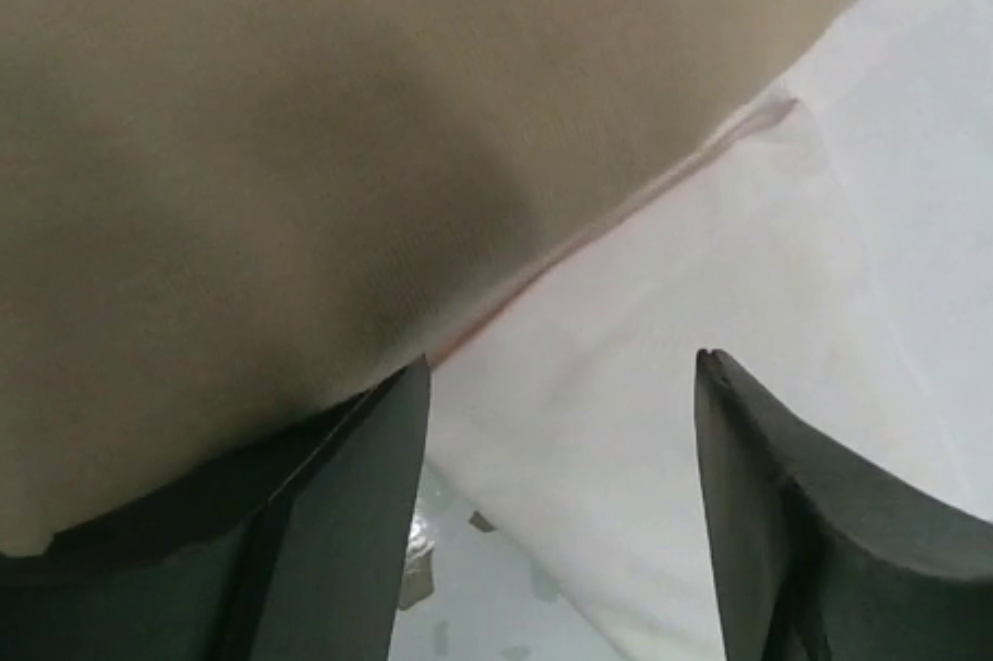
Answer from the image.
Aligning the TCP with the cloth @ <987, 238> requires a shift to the right.
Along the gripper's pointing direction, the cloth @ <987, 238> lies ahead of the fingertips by 0.10 metres.
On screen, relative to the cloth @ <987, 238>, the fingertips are lower.
